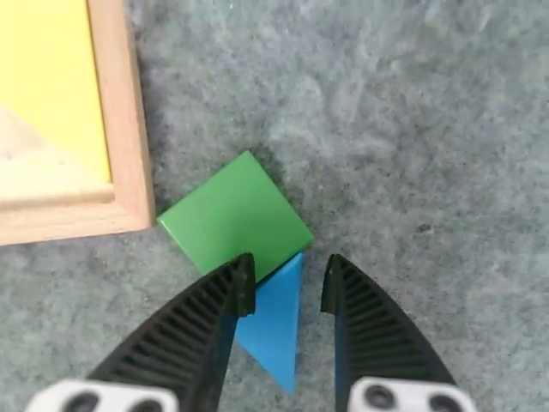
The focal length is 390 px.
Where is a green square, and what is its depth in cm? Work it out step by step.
Position in the image: (237, 214)
Edge pixels: (193, 261), (281, 194)
Size in pixels = √((281 - 193)² + (261 - 194)²) = 111 px
True size ≈ 3.5 cm
Distance from the camera = focal length × true size / size in pixels = 390 × 3.5 / 111 = 12.3 cm
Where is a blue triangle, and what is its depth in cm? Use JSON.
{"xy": [268, 332], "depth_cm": 12.5}
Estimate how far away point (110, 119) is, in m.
0.11
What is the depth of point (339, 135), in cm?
12.8
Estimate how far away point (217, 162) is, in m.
0.13
